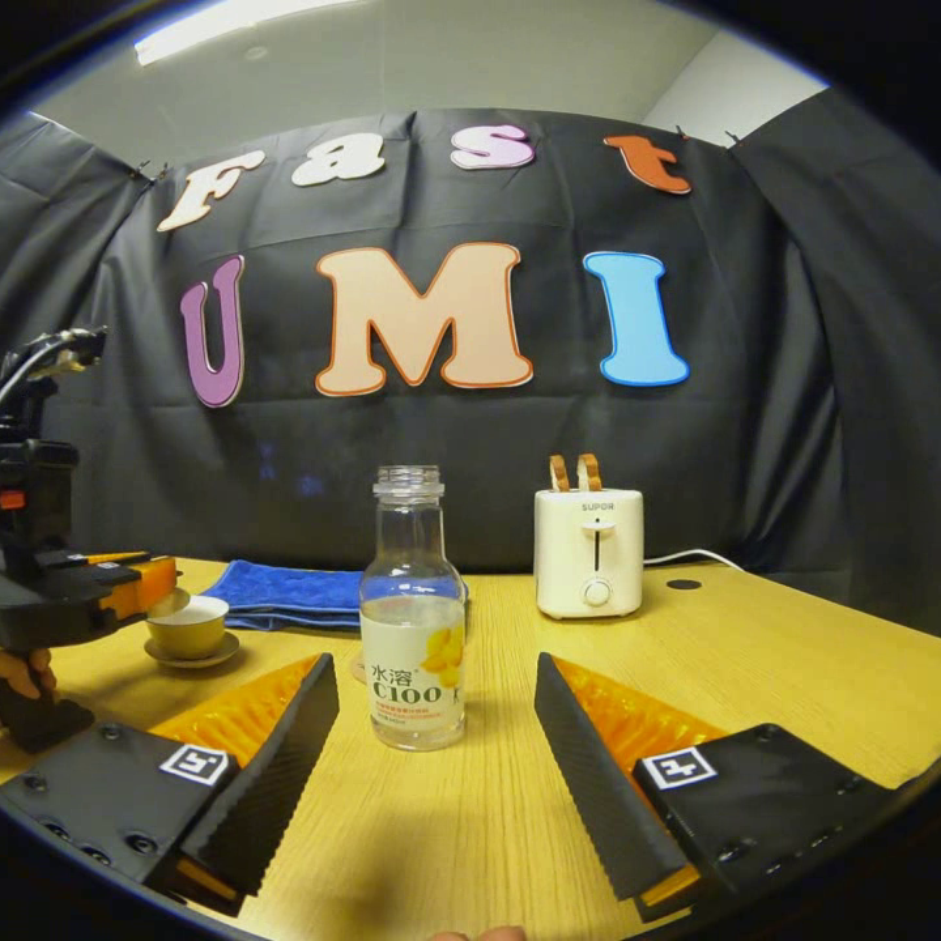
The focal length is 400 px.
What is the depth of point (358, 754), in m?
0.193
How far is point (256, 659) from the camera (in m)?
0.322
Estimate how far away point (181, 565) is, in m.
0.642
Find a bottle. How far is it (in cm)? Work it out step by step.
Position in the image: (409, 579)
Edges: (360, 608), (464, 608)
Size in pixels = 464 − 360 = 104 px
Physical size ≈ 5.7 cm
Depth = focal length × physical size ÷ size in pixels = 400 × 5.7 ÷ 104 = 21.9 cm
